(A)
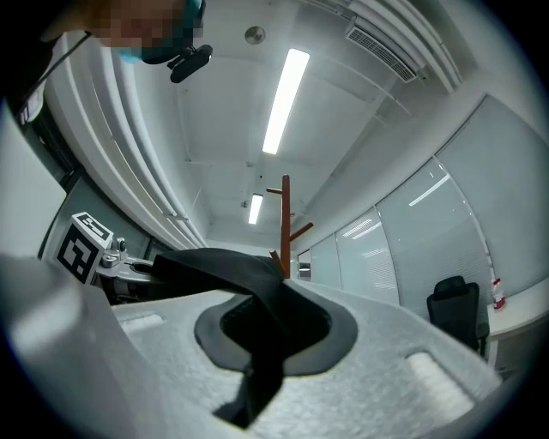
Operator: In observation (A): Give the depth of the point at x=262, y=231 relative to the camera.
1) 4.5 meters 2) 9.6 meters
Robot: 1) 4.5 meters
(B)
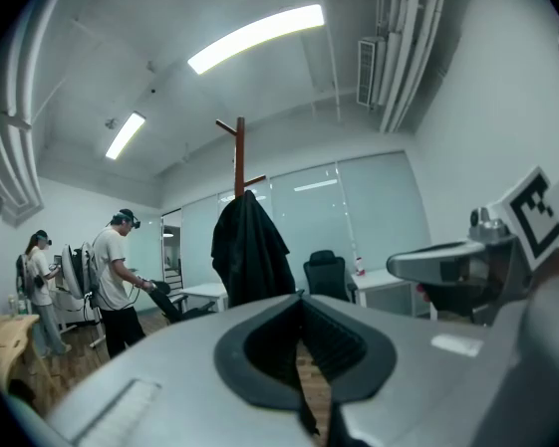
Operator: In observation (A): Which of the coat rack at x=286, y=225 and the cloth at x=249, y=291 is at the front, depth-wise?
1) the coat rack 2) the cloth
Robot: 2) the cloth
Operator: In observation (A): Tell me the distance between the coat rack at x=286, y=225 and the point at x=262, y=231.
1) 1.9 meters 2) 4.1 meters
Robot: 2) 4.1 meters
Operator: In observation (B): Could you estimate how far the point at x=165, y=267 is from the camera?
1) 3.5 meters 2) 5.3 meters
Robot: 1) 3.5 meters
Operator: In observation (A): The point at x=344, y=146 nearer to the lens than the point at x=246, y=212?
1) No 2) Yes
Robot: 2) Yes
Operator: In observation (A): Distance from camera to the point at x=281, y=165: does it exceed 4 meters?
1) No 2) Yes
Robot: 1) No
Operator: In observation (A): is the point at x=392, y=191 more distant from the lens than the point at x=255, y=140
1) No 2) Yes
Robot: 1) No
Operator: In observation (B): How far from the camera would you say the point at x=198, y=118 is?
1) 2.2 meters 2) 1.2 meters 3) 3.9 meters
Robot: 1) 2.2 meters
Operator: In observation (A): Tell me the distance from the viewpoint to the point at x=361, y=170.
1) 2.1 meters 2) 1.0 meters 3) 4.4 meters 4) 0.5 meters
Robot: 1) 2.1 meters
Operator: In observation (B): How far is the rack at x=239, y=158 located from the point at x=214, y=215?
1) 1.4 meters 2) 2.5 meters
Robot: 2) 2.5 meters
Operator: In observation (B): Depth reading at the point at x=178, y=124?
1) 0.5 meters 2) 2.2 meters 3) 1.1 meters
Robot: 2) 2.2 meters
